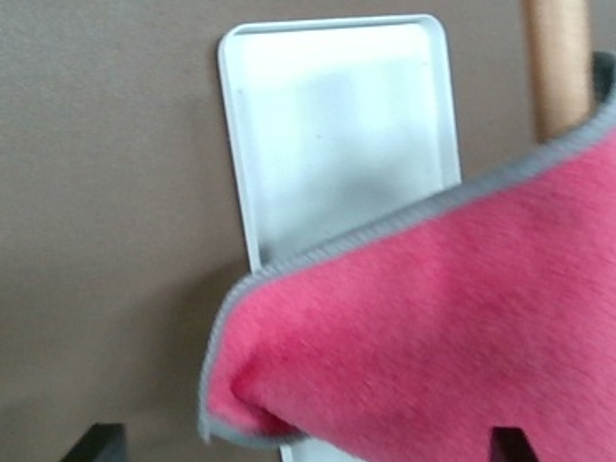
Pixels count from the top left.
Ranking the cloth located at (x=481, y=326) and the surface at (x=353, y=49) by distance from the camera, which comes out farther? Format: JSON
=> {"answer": "surface at (x=353, y=49)"}
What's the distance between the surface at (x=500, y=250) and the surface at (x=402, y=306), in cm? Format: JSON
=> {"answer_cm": 3.2}
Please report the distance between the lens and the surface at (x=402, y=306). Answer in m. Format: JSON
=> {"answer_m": 0.178}
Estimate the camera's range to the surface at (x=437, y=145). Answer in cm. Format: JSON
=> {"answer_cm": 29.6}
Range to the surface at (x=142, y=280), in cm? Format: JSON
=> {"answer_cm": 23.6}
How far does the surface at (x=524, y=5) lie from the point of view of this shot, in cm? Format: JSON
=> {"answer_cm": 15.0}
